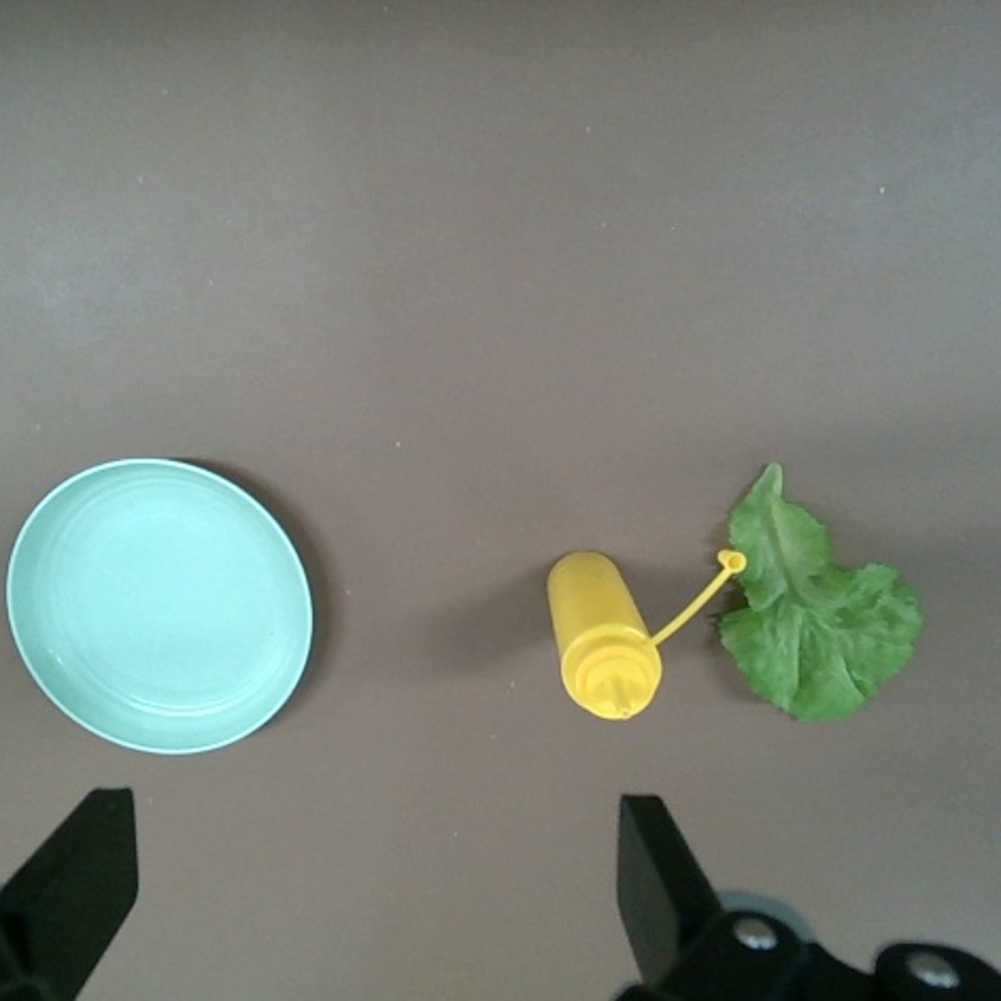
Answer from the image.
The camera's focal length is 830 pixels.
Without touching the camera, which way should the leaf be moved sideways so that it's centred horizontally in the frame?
Left
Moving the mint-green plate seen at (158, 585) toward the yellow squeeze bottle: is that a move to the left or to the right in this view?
Right
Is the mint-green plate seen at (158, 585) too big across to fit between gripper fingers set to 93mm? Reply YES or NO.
YES
